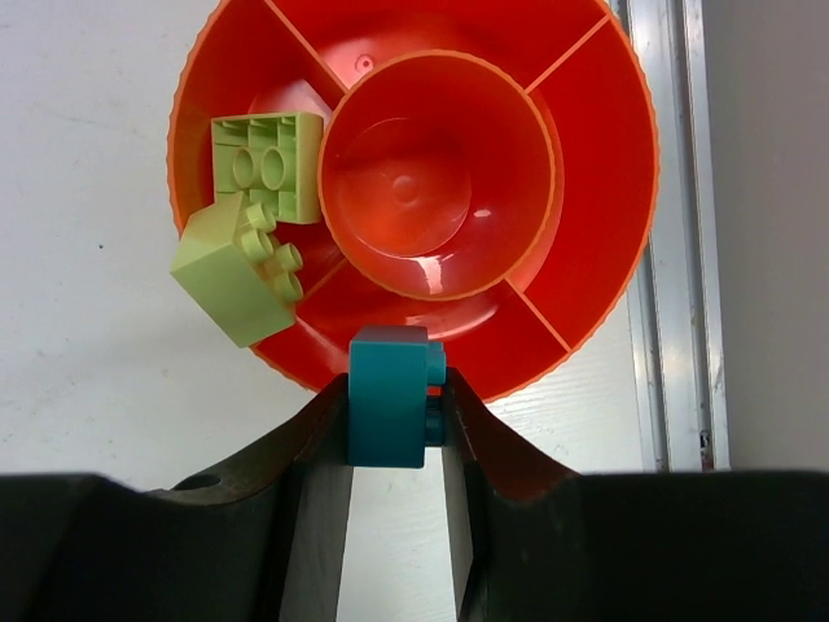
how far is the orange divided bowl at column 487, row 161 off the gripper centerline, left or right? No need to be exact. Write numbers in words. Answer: right by three centimetres
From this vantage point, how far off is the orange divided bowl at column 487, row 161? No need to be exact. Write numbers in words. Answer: twenty centimetres
